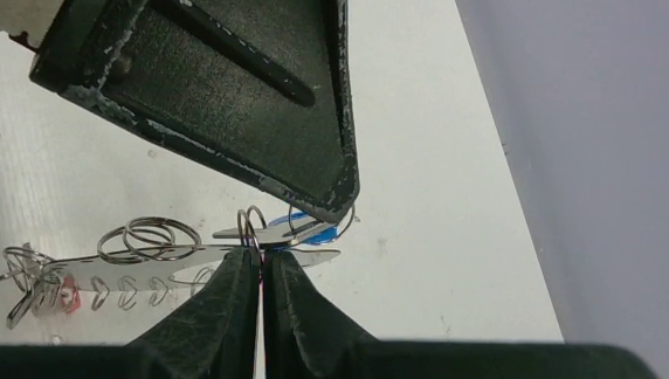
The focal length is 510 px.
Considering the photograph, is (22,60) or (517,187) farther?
(517,187)

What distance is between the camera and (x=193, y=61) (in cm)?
9.7

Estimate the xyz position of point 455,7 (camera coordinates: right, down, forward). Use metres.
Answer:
(0.154, -0.235, 0.683)

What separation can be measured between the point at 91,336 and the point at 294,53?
26.6cm

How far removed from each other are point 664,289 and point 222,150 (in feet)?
2.129

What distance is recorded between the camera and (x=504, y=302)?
1.949 ft

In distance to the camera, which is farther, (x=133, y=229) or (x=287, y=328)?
(x=133, y=229)

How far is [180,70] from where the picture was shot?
9.6cm

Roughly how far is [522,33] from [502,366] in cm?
71.2

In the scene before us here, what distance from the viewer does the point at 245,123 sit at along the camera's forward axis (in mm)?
109

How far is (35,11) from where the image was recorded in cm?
6.7

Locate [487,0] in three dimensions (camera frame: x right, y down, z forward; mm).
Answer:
(199, -251, 705)

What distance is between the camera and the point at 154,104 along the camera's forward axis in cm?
9.4

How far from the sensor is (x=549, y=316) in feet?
2.125

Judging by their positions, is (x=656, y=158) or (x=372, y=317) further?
(x=656, y=158)

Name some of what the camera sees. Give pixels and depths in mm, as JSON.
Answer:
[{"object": "red tag", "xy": [66, 296], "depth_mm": 295}]

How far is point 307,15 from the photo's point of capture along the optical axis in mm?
108

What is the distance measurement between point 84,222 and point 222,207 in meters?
0.104
